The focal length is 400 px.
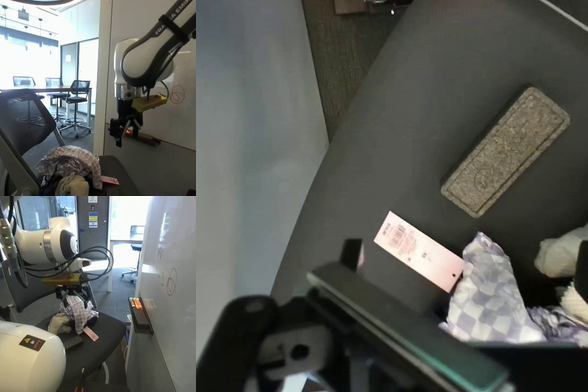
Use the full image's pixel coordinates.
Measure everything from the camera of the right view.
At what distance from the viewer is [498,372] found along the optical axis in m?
0.071

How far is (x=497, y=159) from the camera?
38.8 cm

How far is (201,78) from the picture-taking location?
1.913 ft

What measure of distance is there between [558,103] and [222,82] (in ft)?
1.684

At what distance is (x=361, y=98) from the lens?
416 millimetres

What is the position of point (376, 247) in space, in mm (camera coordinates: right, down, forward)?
(-17, 59, 454)

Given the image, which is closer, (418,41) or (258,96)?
(418,41)

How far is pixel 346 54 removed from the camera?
3.705ft

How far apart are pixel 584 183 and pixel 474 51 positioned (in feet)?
0.550

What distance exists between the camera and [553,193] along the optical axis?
1.316 feet

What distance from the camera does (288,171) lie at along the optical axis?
2.874ft

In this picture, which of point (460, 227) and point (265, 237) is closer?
point (460, 227)

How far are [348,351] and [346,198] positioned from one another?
0.351 meters

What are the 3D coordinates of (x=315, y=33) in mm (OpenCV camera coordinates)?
(-214, -455, 1122)

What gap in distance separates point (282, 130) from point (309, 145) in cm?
17.6

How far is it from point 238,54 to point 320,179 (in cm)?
39.5

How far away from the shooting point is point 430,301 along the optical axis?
46.3cm

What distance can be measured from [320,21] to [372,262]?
34.44 inches

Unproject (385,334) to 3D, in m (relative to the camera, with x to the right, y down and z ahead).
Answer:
(-0.001, 0.030, 0.086)

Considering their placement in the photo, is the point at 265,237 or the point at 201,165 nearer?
the point at 201,165

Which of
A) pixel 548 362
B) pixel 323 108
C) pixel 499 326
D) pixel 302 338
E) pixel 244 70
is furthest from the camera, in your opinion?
pixel 323 108

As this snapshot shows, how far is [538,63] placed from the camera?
365 mm

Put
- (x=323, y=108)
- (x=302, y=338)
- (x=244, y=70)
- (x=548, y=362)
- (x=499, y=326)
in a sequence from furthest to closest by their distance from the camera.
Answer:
(x=323, y=108)
(x=244, y=70)
(x=499, y=326)
(x=302, y=338)
(x=548, y=362)
